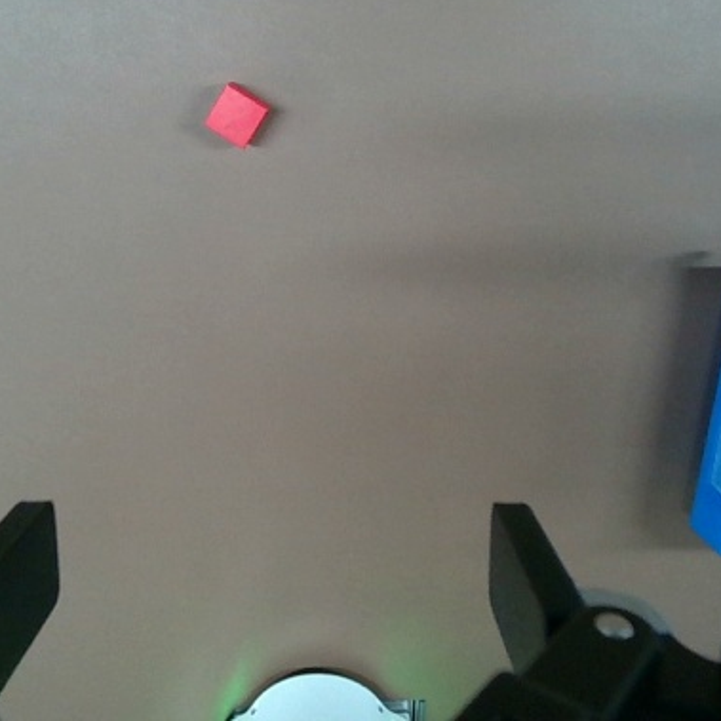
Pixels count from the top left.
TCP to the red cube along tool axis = 391mm.
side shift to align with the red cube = 53mm to the left.
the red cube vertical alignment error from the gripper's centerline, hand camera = 145mm up.
